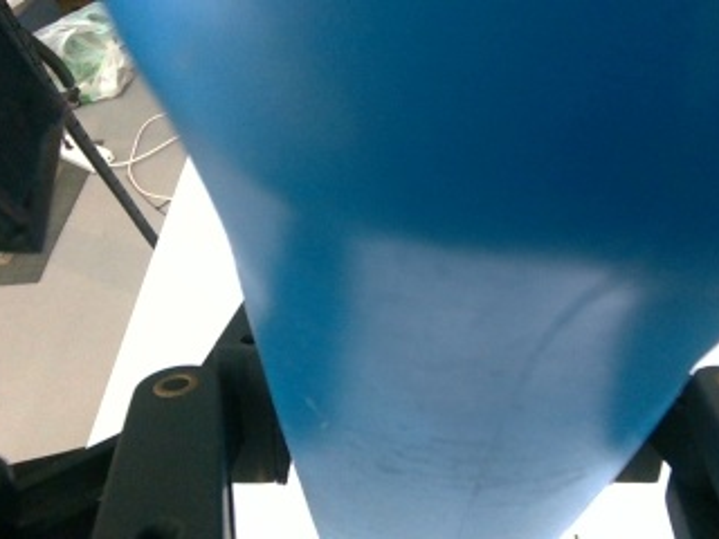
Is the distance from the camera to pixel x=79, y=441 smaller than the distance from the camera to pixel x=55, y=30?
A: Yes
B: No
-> A
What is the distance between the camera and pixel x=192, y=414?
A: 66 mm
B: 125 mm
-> A
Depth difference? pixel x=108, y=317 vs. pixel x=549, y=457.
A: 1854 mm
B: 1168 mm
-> B
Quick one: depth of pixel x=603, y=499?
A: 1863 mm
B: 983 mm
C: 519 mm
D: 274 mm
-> D
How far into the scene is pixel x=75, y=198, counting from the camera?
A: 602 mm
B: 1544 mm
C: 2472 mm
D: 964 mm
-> B
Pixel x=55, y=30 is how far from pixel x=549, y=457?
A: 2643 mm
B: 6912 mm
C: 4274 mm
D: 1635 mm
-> A
